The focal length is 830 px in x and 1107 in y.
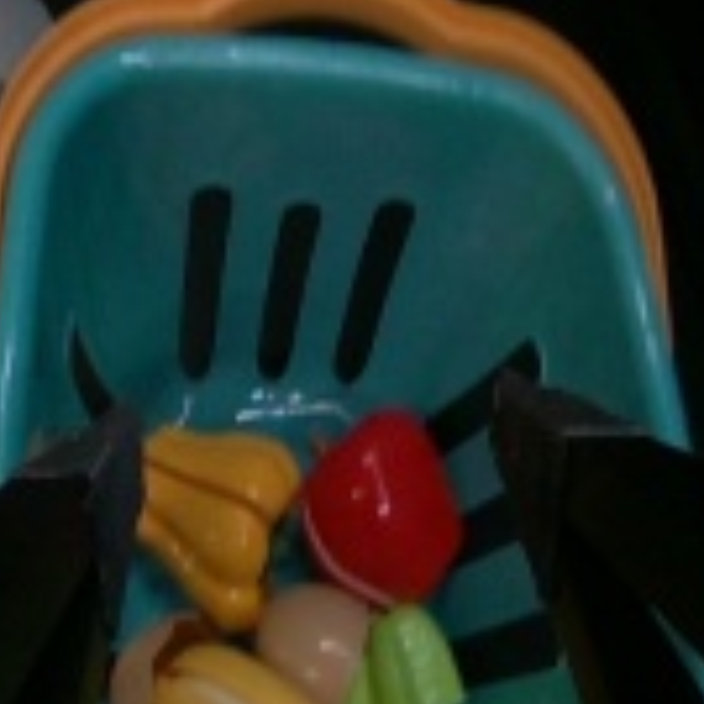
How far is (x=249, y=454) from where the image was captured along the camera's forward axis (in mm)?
269

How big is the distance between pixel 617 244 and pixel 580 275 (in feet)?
0.043

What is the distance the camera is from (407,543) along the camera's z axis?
0.862 feet

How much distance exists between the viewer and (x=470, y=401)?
0.269 metres

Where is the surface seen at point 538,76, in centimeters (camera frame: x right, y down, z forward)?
(4.7, -5.3, 21.3)

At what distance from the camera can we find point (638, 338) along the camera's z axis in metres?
0.205

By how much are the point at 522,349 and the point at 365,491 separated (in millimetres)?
59

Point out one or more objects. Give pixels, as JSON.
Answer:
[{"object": "basket", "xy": [338, 186]}]

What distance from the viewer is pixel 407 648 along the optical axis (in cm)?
26.0

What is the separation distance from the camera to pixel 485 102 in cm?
20.9

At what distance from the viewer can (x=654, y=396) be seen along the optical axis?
20.0cm

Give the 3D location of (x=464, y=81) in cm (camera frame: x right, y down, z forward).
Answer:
(2.8, -5.1, 20.7)

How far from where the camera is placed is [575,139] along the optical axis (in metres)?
0.212
